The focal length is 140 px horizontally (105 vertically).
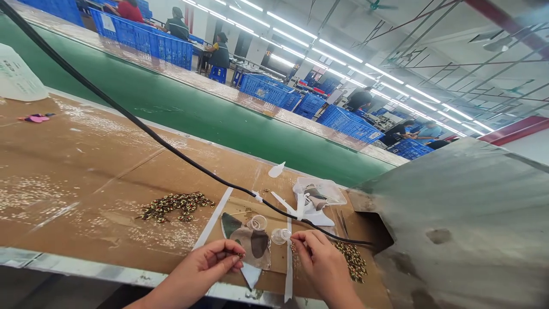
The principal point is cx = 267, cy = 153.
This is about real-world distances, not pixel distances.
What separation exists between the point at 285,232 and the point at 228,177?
0.235 m

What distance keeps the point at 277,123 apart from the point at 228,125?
0.389 meters

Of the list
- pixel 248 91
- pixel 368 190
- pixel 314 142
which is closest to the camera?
pixel 368 190

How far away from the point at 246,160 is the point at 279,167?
0.130m

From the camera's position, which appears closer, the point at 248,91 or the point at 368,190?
the point at 368,190

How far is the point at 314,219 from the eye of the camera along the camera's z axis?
394mm

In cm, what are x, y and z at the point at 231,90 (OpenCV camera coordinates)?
(-31.0, -72.4, 117.3)

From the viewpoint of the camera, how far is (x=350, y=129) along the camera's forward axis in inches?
57.09

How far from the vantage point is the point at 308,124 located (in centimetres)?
118.7

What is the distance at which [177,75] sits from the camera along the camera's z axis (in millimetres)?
982

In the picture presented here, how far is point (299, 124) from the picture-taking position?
1.086 metres

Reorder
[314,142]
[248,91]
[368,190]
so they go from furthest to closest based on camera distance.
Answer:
[248,91], [314,142], [368,190]

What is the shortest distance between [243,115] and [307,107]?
2585 mm

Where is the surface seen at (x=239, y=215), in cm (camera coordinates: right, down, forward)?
(-6.7, 19.7, 32.9)

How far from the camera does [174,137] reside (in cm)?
45.5

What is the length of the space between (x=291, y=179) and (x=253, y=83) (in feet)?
3.888

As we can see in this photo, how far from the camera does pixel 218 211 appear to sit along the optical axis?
0.317 meters

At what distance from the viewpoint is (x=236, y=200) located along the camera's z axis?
1.168 feet

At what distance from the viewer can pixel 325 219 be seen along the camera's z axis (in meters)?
0.402

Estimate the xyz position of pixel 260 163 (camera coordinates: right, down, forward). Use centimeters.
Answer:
(-2.5, 4.7, 51.2)

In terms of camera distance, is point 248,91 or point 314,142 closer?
point 314,142

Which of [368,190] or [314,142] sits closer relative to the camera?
[368,190]

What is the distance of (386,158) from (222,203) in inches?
61.53
